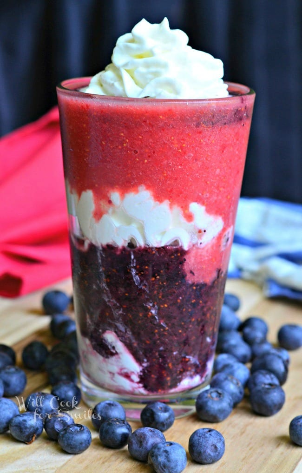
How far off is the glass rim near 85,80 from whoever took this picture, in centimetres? 42.1 centimetres.
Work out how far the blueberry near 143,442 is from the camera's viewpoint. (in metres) 0.372 metres.
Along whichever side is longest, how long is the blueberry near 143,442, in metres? 0.016 metres.
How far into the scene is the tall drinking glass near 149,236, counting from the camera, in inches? 14.8 inches.
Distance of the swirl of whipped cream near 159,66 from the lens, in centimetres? 37.6 centimetres.
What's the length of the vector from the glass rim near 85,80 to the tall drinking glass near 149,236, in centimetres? 9.2 centimetres.
